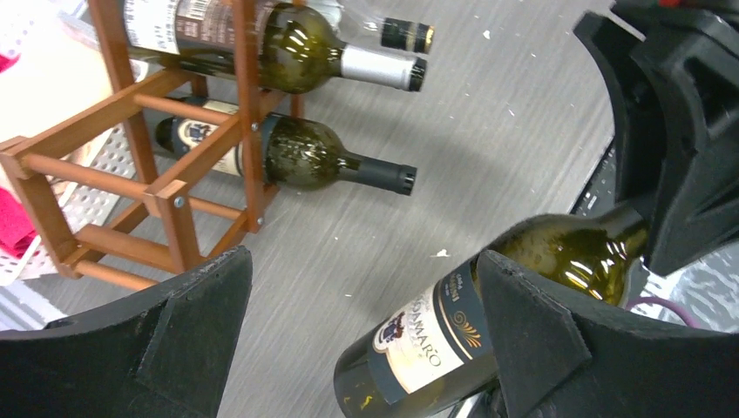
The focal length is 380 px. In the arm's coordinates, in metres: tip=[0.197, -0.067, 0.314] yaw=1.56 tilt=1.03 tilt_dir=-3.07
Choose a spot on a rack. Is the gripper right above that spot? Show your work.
Rack: pixel (31, 156)
Where the gripper would land: (400, 264)
Offset right in the image ≈ -0.238 m
Offset up in the image ≈ 0.070 m
Image right, in the arm's axes = (cos(yaw), sin(yaw)) = (cos(1.56), sin(1.56)) = (0.011, 1.000)
Image up, in the arm's axes = (-sin(yaw), cos(yaw)) = (-1.000, 0.011)
Move = offset right × image right + offset up × image up = -0.238 × (0.011, 1.000) + 0.070 × (-1.000, 0.011) = (-0.073, -0.237) m
Goal = tip + move = (0.197, -0.067) + (-0.073, -0.237) = (0.124, -0.304) m
Distance to move = √((-0.073)² + (-0.237)²) = 0.248 m
Lined up (within 0.02 m)? 0.248 ≥ 0.02, so no
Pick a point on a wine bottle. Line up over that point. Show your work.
Wine bottle: pixel (308, 161)
Where the gripper would land: (400, 264)
Offset right in the image ≈ -0.082 m
Offset up in the image ≈ 0.098 m
Image right, in the arm's axes = (cos(yaw), sin(yaw)) = (cos(1.56), sin(1.56)) = (0.011, 1.000)
Image up, in the arm's axes = (-sin(yaw), cos(yaw)) = (-1.000, 0.011)
Move = offset right × image right + offset up × image up = -0.082 × (0.011, 1.000) + 0.098 × (-1.000, 0.011) = (-0.099, -0.081) m
Goal = tip + move = (0.197, -0.067) + (-0.099, -0.081) = (0.098, -0.148) m
Distance to move = √((-0.099)² + (-0.081)²) = 0.128 m
Lined up before the move (within 0.02 m)? 0.128 ≥ 0.02, so no
